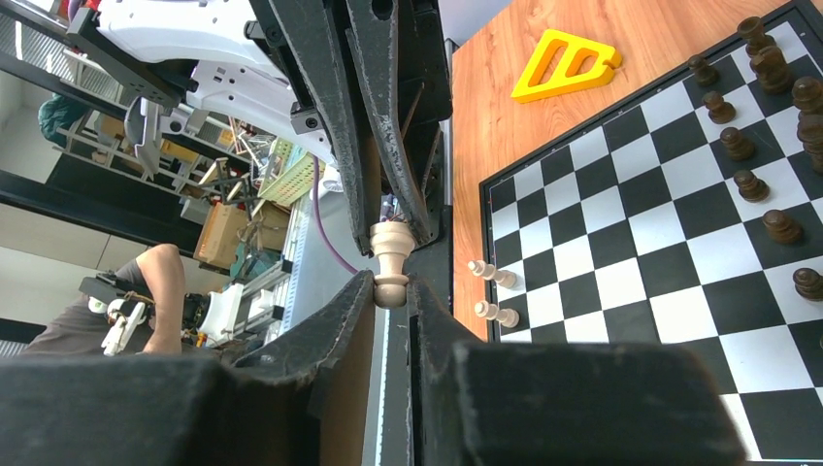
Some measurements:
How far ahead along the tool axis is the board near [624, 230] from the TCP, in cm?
Close to 14 centimetres.
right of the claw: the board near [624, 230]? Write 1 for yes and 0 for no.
1
